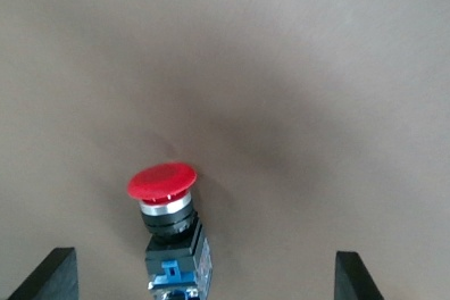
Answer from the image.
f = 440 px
What's the approach-axis offset to the button near (171,230) from the fingertips? Round it.
=> 7 cm
which way to nudge the arm for the button near (171,230), left or right
=> left
